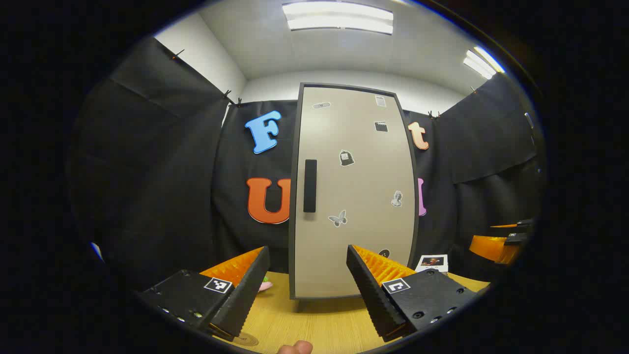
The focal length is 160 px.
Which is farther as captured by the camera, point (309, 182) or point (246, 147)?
point (246, 147)

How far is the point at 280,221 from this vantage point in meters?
0.82

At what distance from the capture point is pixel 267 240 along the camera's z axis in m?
0.79

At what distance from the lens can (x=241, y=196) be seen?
34.19 inches

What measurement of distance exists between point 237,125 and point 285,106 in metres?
0.40

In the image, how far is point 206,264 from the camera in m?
0.67

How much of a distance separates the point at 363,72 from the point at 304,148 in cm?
217.5

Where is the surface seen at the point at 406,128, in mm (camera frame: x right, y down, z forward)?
(320, -193, 447)

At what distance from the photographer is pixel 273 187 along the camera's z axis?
88.2 cm

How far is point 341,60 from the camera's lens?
1564 mm

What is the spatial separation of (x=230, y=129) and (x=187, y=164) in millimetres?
437

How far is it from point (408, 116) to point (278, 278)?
1577 millimetres

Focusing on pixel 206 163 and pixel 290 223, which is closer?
pixel 290 223

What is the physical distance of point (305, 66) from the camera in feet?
5.70

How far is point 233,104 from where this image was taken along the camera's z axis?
105.7 cm

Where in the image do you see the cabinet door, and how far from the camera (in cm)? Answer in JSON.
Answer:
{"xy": [355, 191], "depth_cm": 40.0}

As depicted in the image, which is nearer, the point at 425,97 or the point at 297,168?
the point at 297,168

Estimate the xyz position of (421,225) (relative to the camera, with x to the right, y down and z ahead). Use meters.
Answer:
(0.737, 0.366, 0.839)
